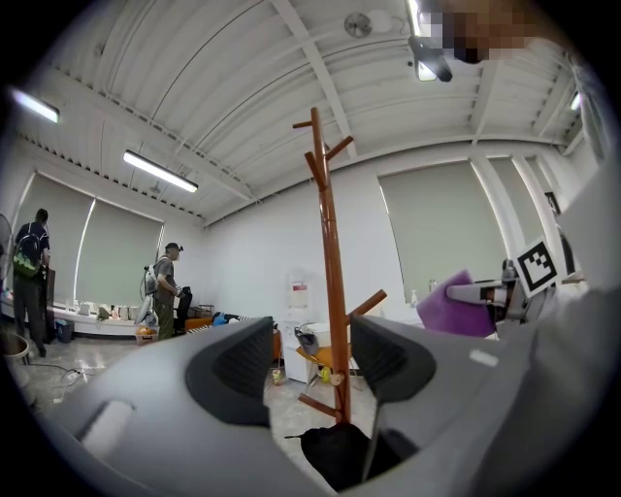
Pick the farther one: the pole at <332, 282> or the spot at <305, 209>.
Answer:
spot at <305, 209>
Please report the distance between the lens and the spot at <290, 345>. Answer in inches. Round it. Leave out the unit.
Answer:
56
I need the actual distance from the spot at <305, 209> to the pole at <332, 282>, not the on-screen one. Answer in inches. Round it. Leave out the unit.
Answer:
77
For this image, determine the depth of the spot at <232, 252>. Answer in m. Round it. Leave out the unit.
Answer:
2.63
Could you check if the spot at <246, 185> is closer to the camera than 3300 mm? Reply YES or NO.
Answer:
YES
